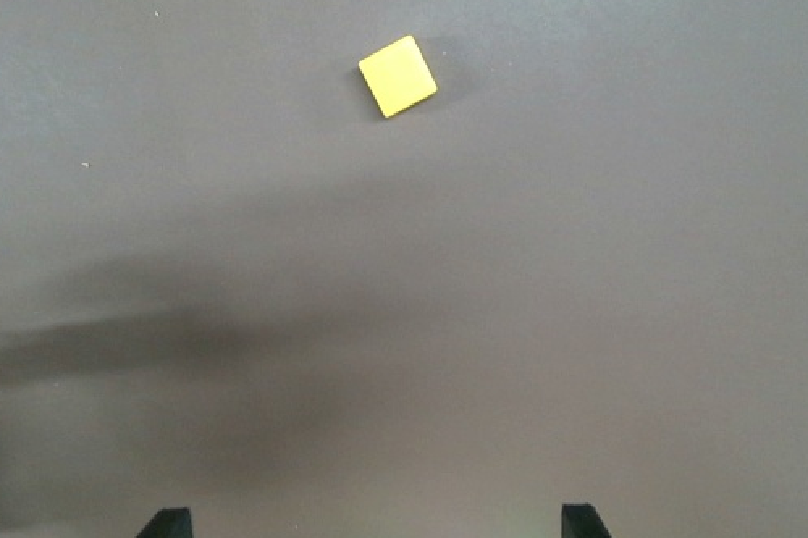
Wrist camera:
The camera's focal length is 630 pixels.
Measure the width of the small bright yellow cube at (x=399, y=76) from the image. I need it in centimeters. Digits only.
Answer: 4.8
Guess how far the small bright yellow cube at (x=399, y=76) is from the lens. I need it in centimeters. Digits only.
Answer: 51.6
